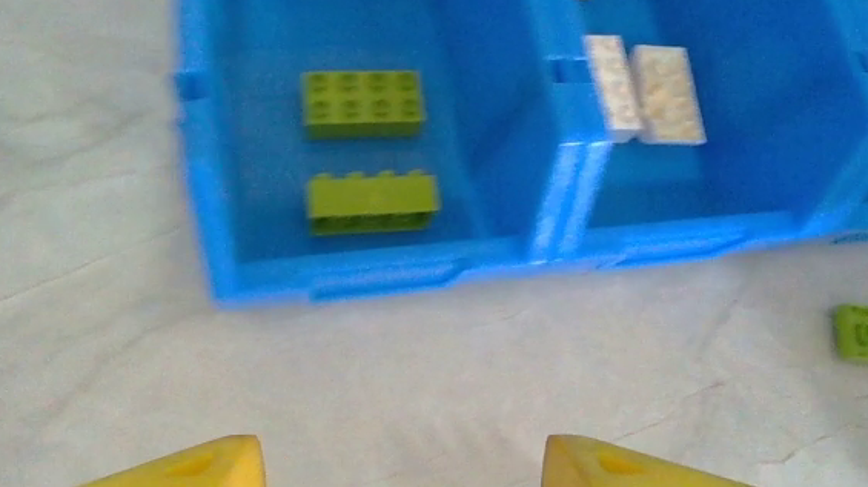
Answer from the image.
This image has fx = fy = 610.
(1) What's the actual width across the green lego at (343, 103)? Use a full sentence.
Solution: A gripper closing on the green lego at (343, 103) needs an opening of about 4 cm.
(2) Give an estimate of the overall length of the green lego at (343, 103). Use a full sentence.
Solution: Taking its longest dimension, the green lego at (343, 103) measures about 6 cm.
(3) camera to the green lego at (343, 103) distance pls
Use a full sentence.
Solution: The green lego at (343, 103) lies at roughly 32 cm from the camera.
